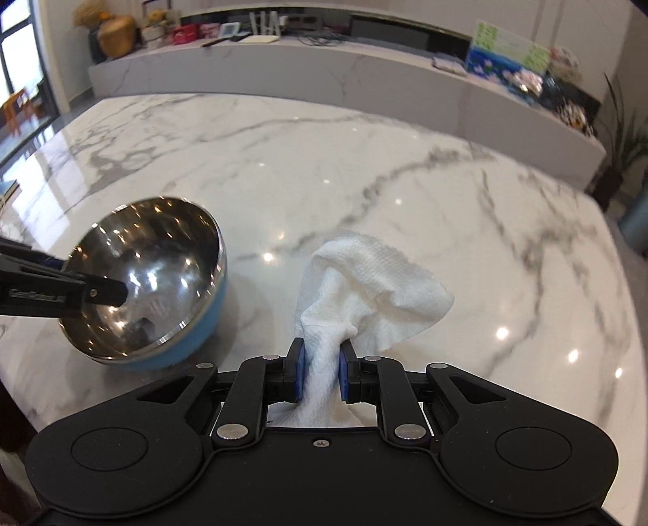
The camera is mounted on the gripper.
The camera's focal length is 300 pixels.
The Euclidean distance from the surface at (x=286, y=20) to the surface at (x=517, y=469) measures 70.6 inches.
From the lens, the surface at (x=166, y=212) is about 8.0 inches away.
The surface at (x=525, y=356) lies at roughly 8.4 inches from the camera.
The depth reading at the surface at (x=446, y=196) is 12.9 inches.
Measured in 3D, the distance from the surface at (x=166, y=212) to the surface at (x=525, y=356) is 12.5 inches.
